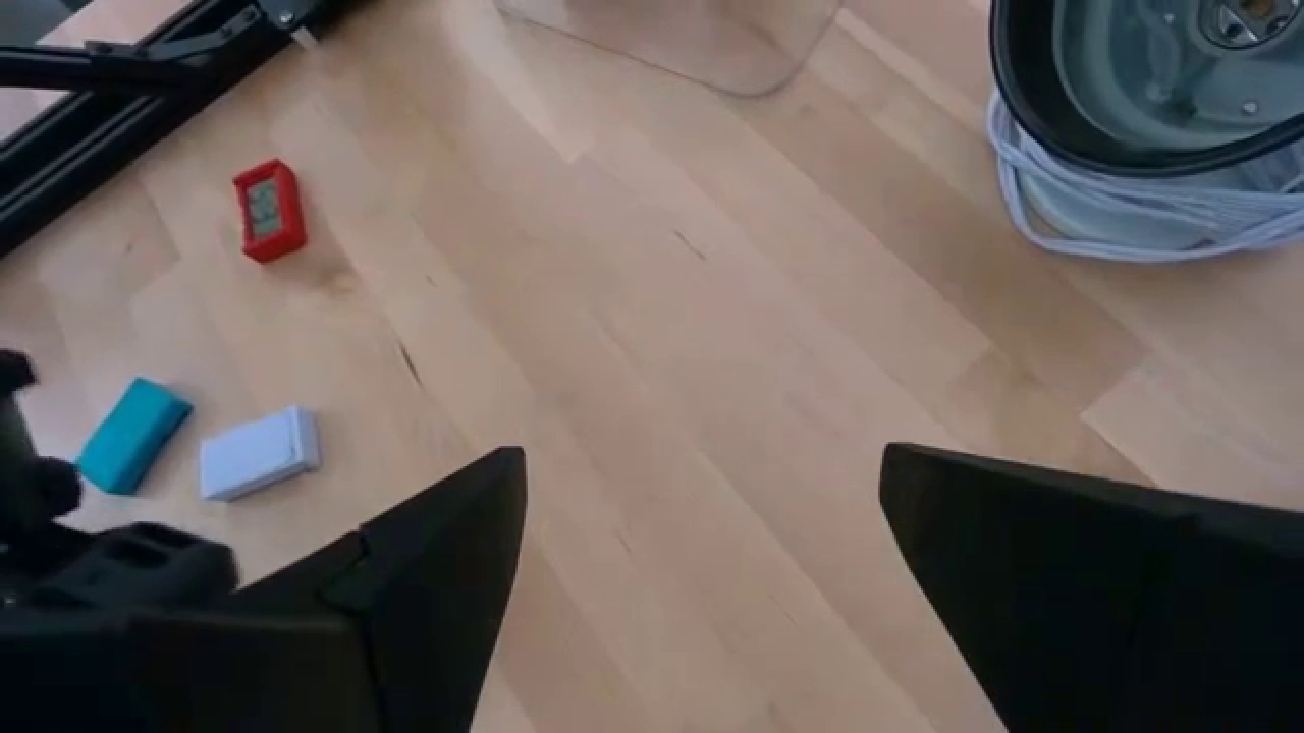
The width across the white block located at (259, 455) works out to 3.8 cm.
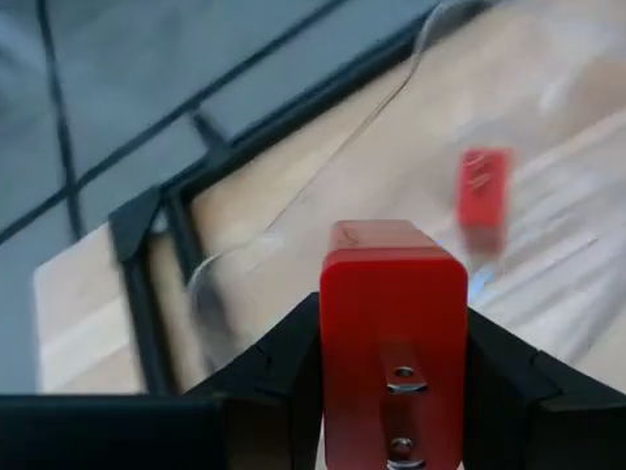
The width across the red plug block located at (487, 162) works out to 2.8 cm.
